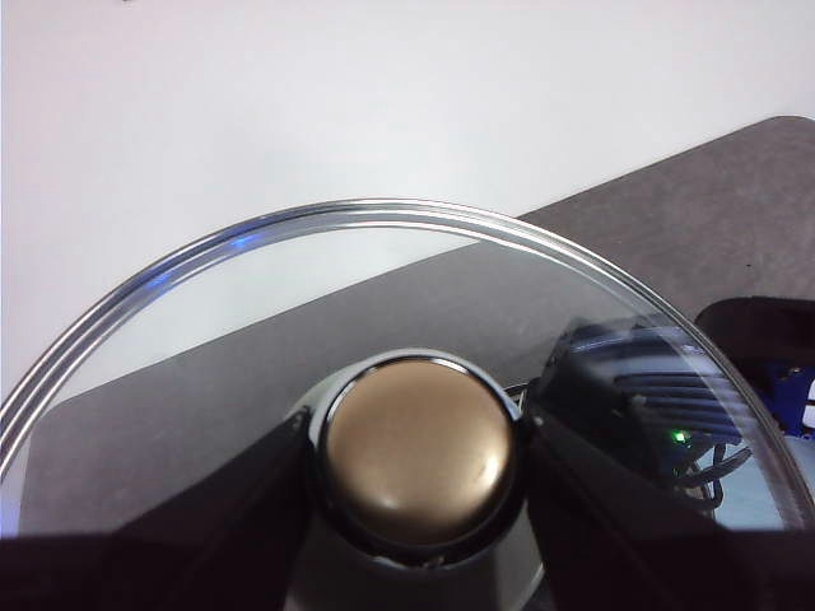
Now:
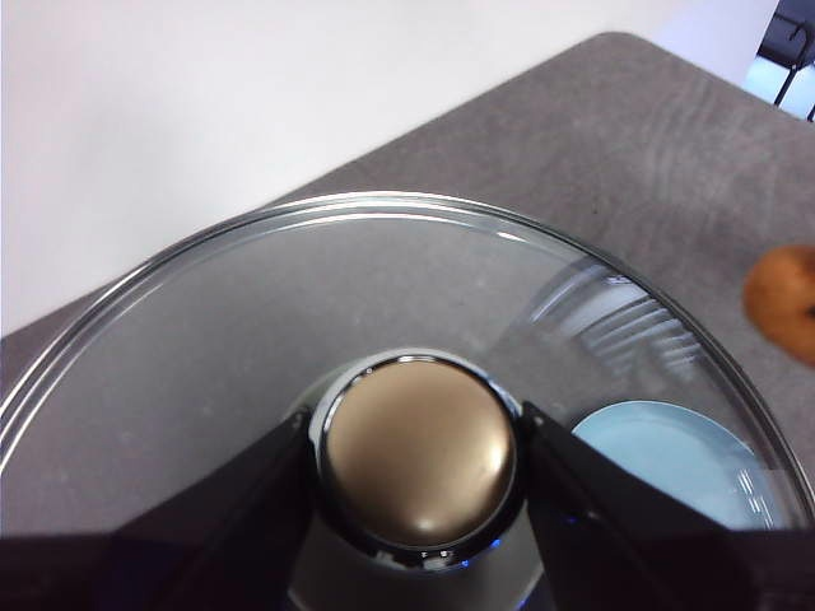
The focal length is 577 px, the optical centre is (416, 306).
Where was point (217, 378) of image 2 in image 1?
[419, 335]
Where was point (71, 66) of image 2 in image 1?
[350, 127]
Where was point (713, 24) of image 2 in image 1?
out of view
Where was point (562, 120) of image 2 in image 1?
[726, 188]
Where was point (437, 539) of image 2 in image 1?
moved
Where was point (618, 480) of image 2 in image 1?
on the gripper
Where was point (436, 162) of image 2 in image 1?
[603, 216]
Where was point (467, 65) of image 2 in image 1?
[640, 139]
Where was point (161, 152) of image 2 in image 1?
[393, 191]
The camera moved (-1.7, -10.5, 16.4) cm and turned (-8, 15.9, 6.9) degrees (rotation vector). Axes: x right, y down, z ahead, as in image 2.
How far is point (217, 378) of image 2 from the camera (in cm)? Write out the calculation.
Match in image 1: (419, 335)
Lens distortion: small
Corrected for the turn = (419, 335) rotated by (8, -15.9, -6.9) degrees = (253, 263)
Disparity in y = 263 - 378 = -115 px
Pixels from centre = 263 - 306 = -43 px
Depth = (focal length * move down - pixels from centre * move ahead) / disparity = (577 * (-10.5) - (-43) * 16.4) / (-115) = (-6058.5 - (-705.2)) / (-115) = -5353.3 / (-115) = 46.6 cm
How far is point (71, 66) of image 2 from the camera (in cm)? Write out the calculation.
Match in image 1: (350, 127)
Lens distortion: small
Corrected for the turn = (350, 127) rotated by (8, -15.9, -6.9) degrees = (138, 36)
Disparity in x = 138 - 71 = 67 px
Pixels from centre = 138 - 416 = -278 px
Depth = (focal length * move right - pixels from centre * move ahead) / disparity = (577 * (-1.7) - (-278) * 16.4) / 67 = (-980.9 - (-4559.2)) / 67 = 3578.3 / 67 = 53.4 cm
